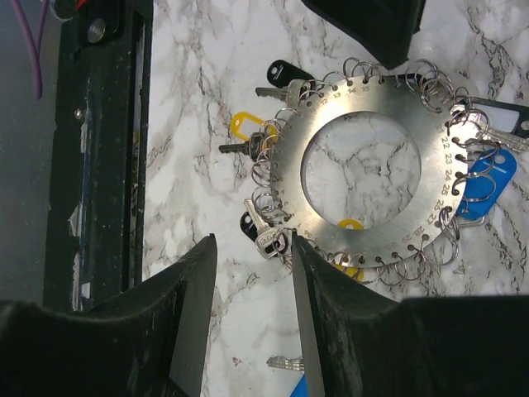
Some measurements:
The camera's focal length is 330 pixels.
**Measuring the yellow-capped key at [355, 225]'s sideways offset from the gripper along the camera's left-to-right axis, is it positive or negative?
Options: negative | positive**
positive

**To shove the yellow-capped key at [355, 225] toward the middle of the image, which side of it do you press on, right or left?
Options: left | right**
right

